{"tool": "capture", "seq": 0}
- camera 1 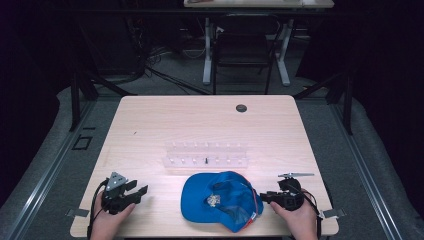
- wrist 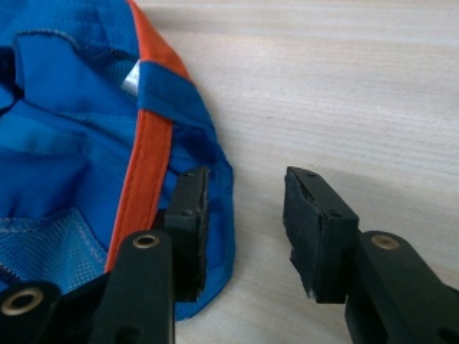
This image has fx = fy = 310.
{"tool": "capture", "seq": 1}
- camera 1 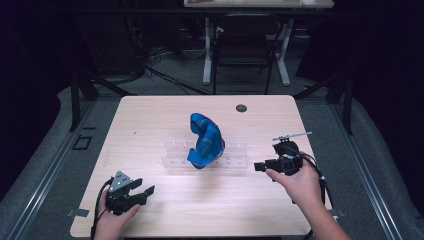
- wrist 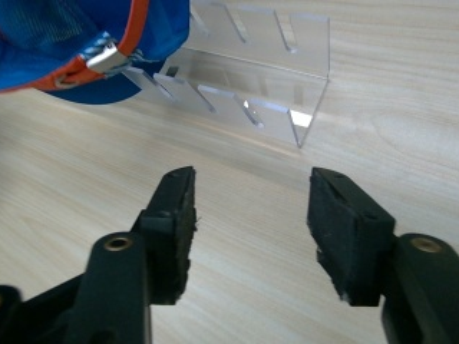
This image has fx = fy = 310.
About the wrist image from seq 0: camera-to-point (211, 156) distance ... 13.8 cm
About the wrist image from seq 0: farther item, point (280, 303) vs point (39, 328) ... point (280, 303)
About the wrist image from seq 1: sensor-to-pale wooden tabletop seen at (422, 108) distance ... 22.5 cm
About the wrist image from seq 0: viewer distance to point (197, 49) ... 16.3 cm
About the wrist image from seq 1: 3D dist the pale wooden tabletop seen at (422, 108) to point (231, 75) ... 15.3 cm
